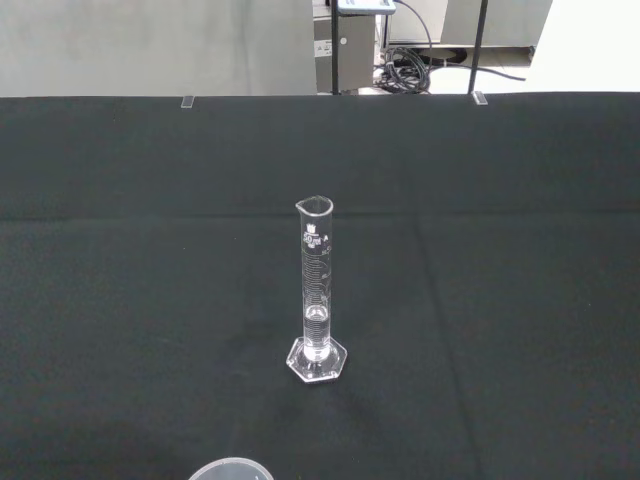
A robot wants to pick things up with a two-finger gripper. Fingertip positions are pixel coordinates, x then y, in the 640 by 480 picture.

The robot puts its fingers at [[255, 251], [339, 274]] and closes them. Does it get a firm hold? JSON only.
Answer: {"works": false, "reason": "misses"}

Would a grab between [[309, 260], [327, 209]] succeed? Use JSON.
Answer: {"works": true}

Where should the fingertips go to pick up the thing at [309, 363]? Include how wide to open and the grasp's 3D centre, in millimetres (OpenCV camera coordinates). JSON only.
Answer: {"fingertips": [[284, 235], [344, 235]], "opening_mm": 51, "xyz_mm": [-7, -4, 514]}

